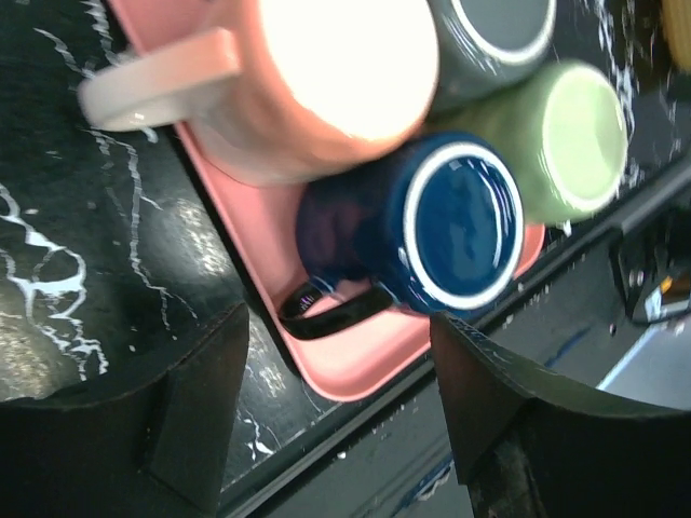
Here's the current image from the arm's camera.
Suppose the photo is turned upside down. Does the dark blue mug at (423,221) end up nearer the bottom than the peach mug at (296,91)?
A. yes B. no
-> B.
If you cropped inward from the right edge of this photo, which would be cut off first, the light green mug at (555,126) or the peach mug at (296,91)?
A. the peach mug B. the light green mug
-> B.
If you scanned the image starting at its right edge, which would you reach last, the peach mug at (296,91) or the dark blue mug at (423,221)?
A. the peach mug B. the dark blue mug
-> A.
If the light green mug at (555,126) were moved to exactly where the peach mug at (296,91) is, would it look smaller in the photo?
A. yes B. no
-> B.
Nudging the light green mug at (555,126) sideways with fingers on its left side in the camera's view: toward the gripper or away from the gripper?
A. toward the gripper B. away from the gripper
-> B.
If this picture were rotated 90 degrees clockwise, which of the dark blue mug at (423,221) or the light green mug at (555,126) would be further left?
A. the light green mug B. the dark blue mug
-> B.
